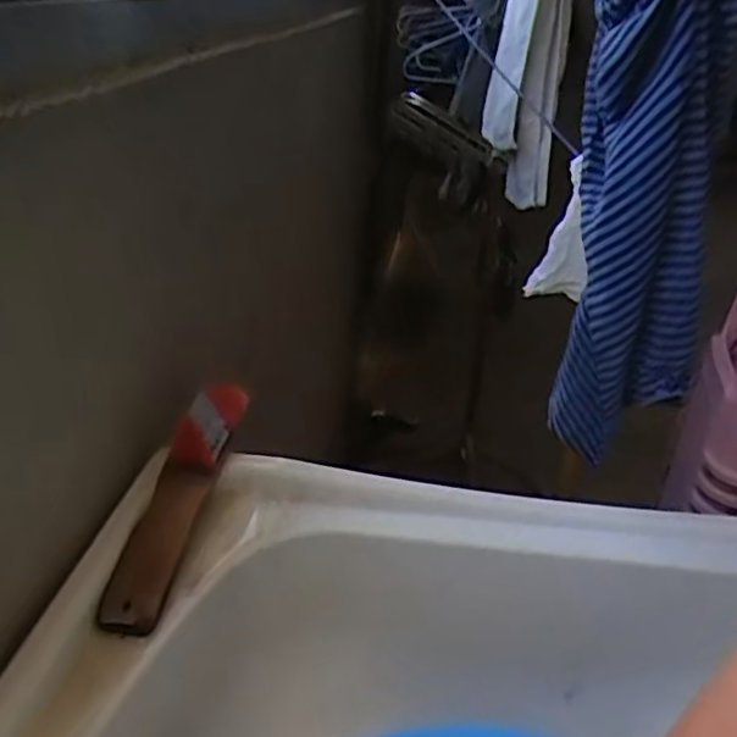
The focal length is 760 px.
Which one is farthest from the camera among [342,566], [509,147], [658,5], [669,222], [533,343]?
[533,343]

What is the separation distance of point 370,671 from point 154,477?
228mm

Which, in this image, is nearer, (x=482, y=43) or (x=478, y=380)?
(x=482, y=43)

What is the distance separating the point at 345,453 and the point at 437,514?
5.168 ft

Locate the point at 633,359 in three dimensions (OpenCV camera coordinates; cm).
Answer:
(19.0, -0.7, 54.2)

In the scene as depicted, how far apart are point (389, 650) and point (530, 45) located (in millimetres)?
809

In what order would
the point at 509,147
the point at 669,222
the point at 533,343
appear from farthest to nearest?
the point at 533,343, the point at 509,147, the point at 669,222

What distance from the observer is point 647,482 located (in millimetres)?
1858

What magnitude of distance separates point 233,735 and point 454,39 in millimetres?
1133

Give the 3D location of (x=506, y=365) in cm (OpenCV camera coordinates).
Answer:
(33.4, -0.7, 182.7)

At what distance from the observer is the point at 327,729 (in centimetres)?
59.7

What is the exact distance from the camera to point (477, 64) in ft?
3.91

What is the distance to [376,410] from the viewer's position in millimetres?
2144

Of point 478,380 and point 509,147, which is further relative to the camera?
point 478,380

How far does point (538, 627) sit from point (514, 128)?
748 millimetres

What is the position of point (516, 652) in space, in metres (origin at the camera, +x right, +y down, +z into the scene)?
(0.115, 0.221, 0.589)

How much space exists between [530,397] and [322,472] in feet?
4.43

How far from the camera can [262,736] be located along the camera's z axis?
1.909ft

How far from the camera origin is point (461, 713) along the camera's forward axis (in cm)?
60.0

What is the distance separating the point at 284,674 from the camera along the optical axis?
581 millimetres

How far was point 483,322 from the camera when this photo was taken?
1763 mm

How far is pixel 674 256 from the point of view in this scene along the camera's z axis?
511 mm

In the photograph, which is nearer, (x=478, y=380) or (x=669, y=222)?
(x=669, y=222)
